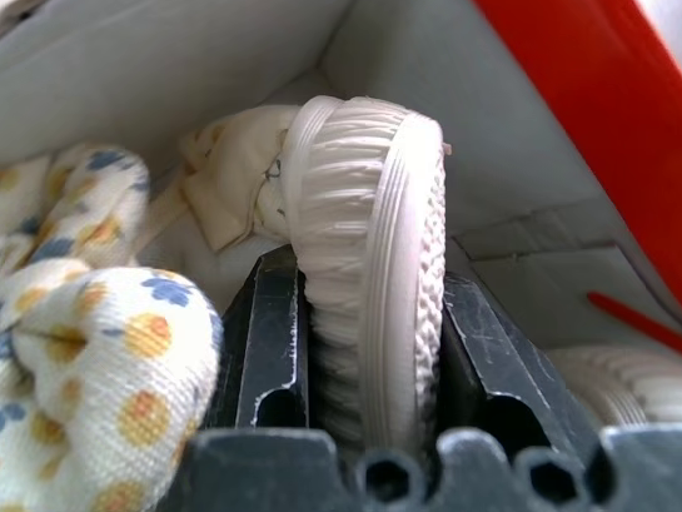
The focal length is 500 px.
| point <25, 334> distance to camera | 2.3 inches. |
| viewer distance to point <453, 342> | 2.5 inches. |
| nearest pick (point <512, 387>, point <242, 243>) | Point <512, 387>. |
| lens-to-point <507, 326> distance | 2.6 inches. |
